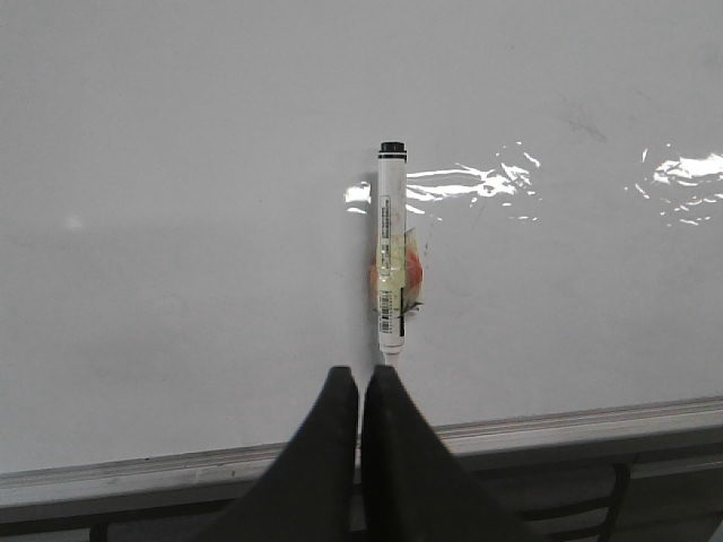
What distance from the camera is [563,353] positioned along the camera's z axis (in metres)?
0.337

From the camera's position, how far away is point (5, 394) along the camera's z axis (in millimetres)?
309

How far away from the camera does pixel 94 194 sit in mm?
308

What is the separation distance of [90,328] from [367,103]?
0.199 m

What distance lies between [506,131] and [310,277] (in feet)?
0.468

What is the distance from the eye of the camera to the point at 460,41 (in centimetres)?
32.2

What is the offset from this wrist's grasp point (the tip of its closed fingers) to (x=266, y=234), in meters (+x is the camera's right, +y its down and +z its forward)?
(-0.054, -0.041, 0.201)

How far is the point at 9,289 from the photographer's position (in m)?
0.306

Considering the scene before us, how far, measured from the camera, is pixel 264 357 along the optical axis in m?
0.320

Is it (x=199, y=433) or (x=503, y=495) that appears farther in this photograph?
(x=503, y=495)

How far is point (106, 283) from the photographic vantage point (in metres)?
0.310

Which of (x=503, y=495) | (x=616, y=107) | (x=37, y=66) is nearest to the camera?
(x=37, y=66)

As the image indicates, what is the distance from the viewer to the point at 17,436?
1.019ft

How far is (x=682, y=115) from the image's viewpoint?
13.22 inches

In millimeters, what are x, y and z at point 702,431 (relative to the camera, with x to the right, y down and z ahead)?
(211, 114, 350)

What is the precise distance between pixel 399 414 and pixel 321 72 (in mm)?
259

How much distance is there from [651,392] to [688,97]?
0.179 metres

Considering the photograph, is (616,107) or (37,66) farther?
(616,107)

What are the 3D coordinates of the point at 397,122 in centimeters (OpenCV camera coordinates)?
(2.0, -7.3, 32.1)

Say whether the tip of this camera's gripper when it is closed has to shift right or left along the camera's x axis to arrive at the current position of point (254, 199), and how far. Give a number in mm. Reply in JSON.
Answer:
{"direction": "left", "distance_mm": 61}

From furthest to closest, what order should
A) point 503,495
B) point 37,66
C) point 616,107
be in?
1. point 503,495
2. point 616,107
3. point 37,66

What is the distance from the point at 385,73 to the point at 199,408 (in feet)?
0.716

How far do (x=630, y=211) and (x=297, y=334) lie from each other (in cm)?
21.1

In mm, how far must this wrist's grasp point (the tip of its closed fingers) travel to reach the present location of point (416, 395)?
224

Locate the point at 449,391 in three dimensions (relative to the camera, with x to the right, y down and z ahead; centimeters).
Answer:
(5.2, 8.5, 33.3)

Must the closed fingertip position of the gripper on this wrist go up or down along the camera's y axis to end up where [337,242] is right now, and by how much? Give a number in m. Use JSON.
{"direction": "up", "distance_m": 0.037}
